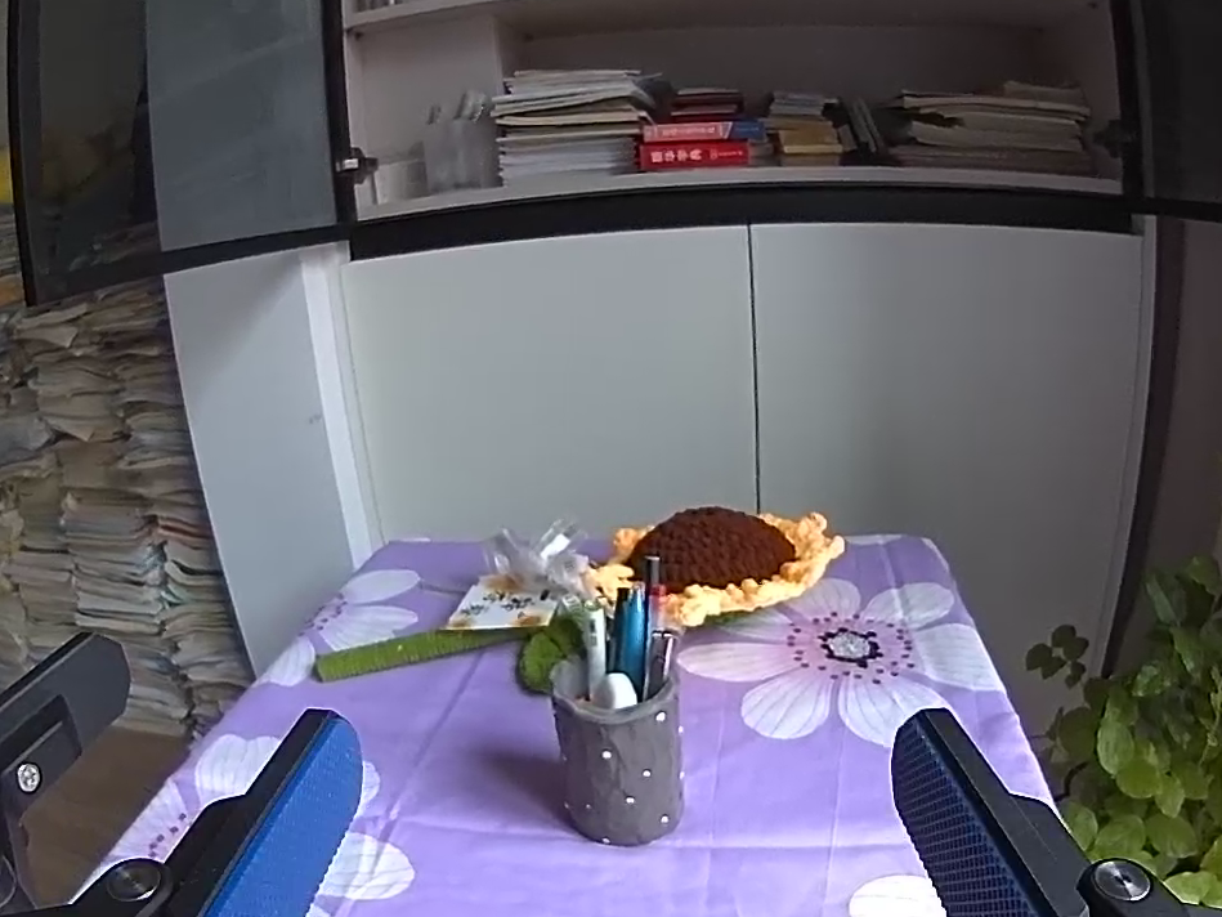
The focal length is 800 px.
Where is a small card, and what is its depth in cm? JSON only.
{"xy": [496, 602], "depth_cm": 66.0}
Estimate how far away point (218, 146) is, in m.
0.691
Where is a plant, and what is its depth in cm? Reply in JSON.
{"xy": [1204, 759], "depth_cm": 56.8}
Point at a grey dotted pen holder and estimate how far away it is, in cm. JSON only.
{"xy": [625, 794], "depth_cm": 41.1}
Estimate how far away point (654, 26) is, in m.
1.062
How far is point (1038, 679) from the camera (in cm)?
106.3
